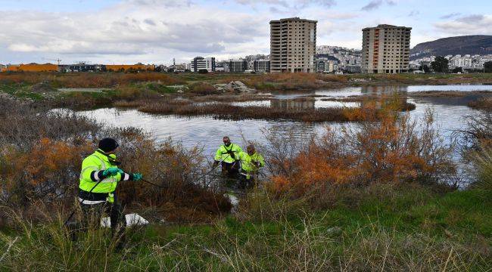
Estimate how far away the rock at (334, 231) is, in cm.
608.6
